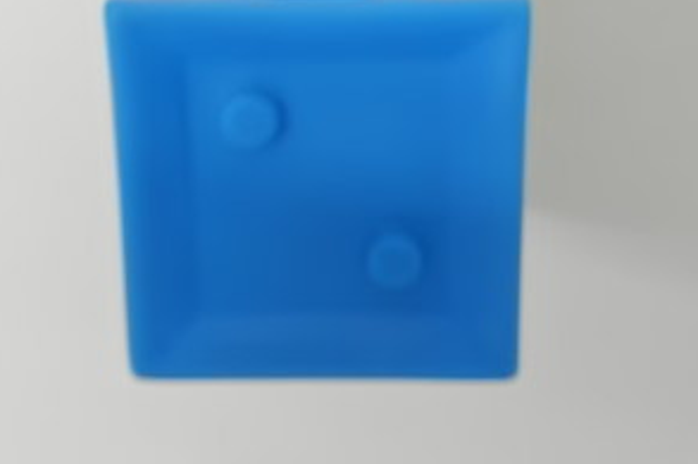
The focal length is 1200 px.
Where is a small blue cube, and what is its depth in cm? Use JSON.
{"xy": [322, 82], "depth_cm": 15.1}
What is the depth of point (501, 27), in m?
0.148
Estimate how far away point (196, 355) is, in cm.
16.0
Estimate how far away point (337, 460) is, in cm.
28.0
